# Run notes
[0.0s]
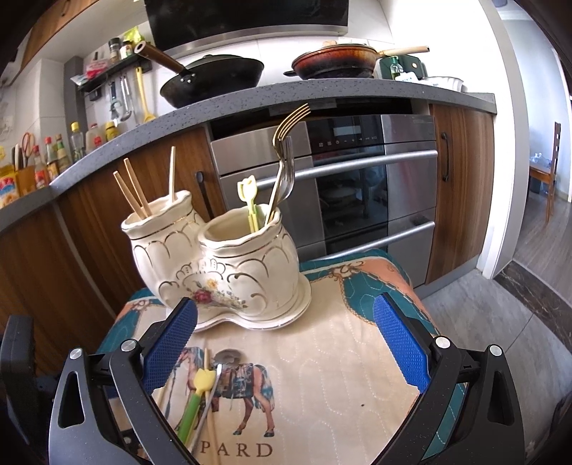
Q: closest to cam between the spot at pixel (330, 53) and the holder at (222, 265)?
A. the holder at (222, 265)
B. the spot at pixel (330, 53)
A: A.
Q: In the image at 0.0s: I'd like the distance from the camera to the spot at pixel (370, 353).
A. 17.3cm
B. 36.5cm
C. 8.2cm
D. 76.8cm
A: A.
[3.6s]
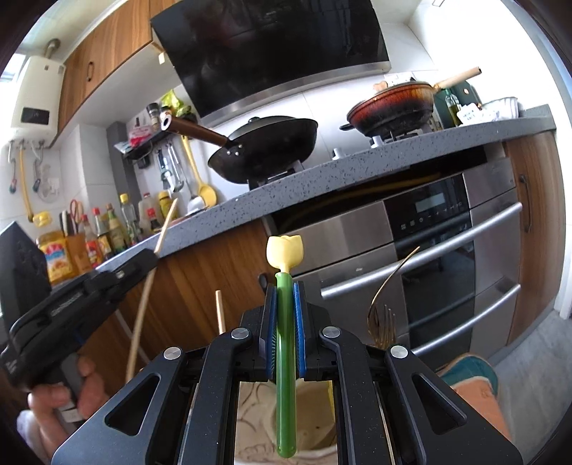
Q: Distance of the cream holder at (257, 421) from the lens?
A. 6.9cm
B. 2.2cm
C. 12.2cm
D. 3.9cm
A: C.
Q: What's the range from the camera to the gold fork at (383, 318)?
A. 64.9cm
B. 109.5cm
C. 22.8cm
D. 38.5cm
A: D.
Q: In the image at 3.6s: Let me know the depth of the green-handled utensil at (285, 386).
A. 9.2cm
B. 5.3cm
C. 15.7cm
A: A.
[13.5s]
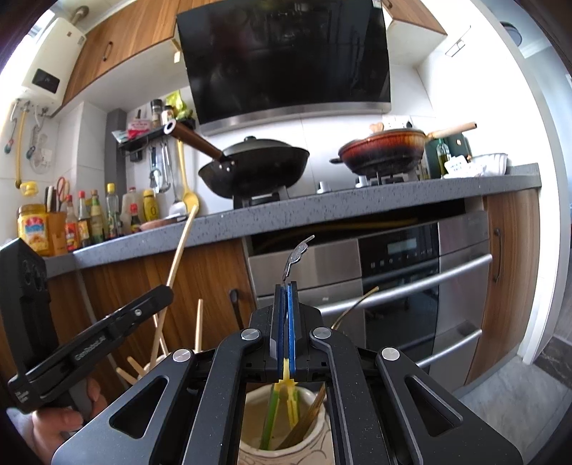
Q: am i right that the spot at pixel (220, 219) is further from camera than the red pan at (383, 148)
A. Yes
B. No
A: B.
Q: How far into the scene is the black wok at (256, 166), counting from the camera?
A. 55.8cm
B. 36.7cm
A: A.
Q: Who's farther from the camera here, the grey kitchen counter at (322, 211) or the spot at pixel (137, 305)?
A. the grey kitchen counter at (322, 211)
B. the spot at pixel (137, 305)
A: A.
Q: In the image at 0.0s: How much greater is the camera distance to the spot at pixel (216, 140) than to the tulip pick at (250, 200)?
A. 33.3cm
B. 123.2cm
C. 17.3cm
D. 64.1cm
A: C.
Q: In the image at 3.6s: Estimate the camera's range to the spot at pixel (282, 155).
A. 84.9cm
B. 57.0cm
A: B.
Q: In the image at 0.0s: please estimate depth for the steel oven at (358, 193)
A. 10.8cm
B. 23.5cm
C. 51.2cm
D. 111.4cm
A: C.
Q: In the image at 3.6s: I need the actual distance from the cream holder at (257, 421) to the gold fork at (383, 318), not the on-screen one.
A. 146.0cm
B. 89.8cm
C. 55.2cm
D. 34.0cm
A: D.
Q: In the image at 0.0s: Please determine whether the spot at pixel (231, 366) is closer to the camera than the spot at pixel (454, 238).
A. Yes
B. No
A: A.
